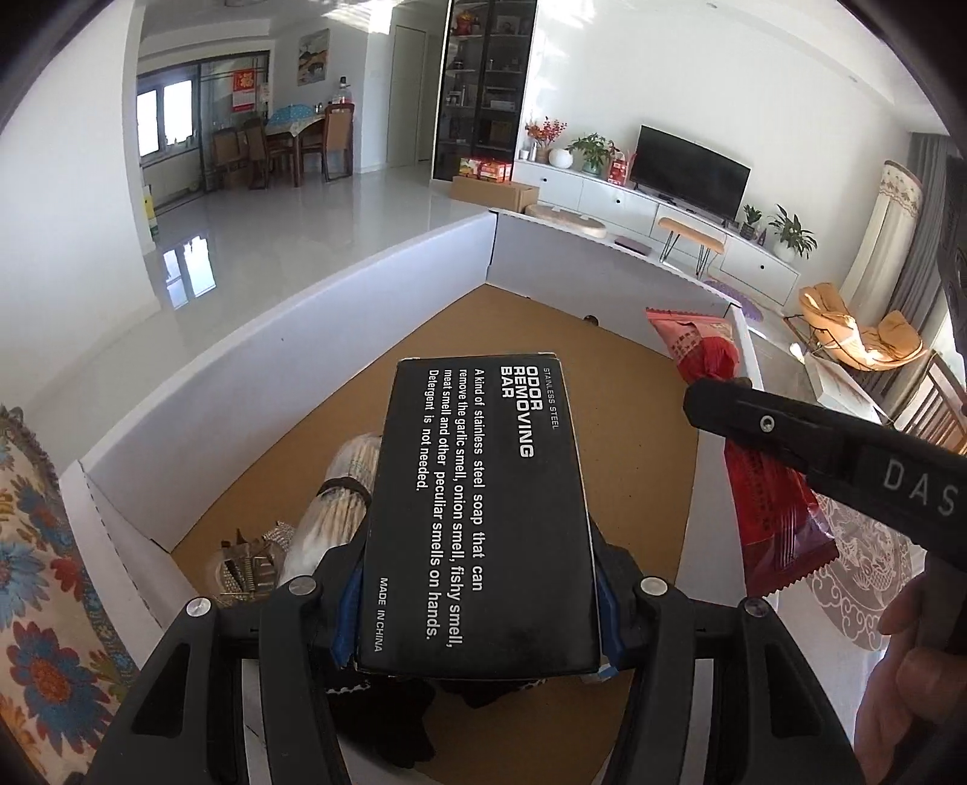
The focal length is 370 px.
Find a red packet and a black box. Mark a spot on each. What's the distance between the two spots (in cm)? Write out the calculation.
Red packet: at (773, 529), depth: about 9.3 cm
Black box: at (478, 563), depth: about 8.5 cm
Difference in the image plane: about 10.2 cm
Depth difference = 9.3 - 8.5 = 0.8 cm
Straight-line distance = sqrt(difference in the image plane^2 + depth difference^2) = sqrt(10.2^2 + 0.8^2) = 10.2 cm
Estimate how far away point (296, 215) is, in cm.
240.8
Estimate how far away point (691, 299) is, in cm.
33.5
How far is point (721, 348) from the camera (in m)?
0.12
